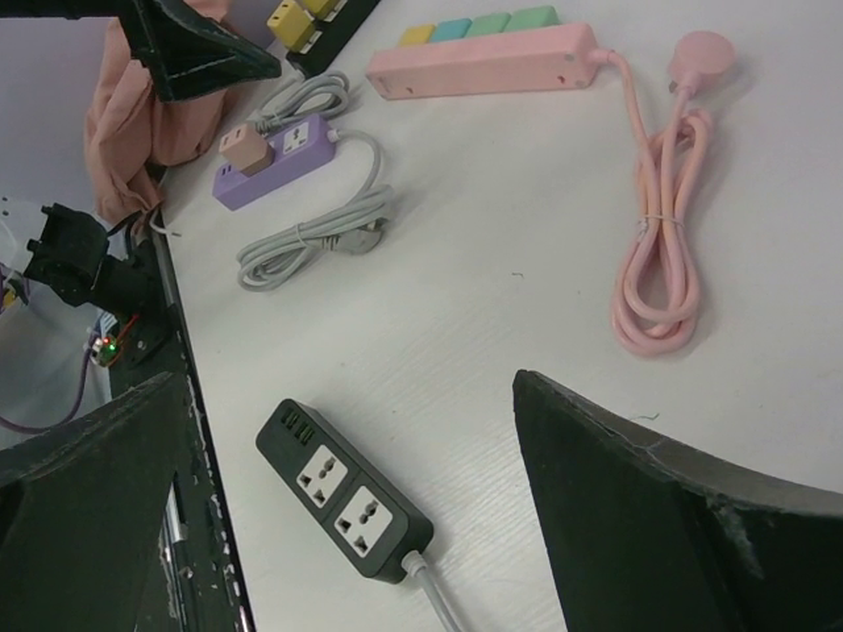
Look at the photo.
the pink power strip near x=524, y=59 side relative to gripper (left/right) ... Right.
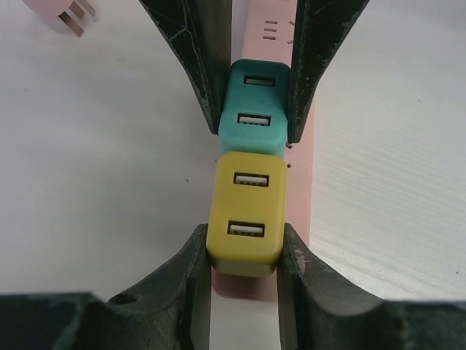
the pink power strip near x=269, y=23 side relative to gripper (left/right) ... Right.
